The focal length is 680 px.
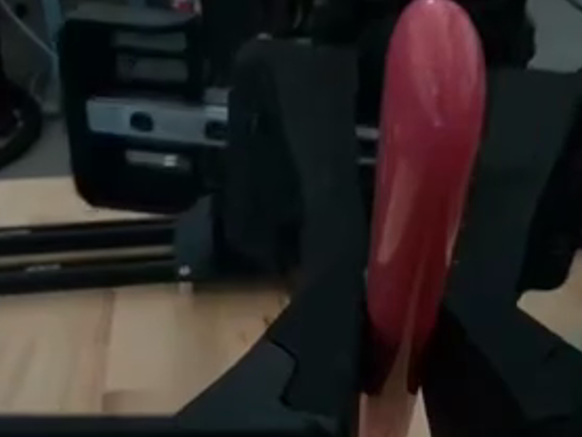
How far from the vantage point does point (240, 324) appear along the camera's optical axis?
1.881ft

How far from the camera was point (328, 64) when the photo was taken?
155mm

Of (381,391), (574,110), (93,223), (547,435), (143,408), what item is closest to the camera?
(547,435)

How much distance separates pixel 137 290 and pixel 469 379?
553 mm

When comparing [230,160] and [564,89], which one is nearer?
[564,89]

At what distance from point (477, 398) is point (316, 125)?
0.280 feet

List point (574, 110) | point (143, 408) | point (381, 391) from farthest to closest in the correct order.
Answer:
point (143, 408) → point (574, 110) → point (381, 391)

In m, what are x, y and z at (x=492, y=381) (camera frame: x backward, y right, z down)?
(-0.068, 0.020, 0.016)

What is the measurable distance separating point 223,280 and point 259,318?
57 millimetres

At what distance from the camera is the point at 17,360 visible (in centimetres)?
54.2

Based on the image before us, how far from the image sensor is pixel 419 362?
3.60 inches

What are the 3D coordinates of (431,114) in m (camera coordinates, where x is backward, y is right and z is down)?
(-0.063, 0.013, -0.010)

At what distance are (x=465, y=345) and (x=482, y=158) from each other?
73mm

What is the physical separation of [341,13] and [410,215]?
122 mm

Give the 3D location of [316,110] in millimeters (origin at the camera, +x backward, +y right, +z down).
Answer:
(-149, 6, -24)

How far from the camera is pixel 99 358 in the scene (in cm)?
54.4

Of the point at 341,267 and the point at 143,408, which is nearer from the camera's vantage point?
the point at 341,267

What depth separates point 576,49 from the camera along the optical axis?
307.3 centimetres

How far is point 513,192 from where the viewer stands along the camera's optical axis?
0.442 feet

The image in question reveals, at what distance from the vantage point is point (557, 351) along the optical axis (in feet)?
0.234

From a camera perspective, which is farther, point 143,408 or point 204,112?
point 143,408

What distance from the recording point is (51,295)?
0.601 m
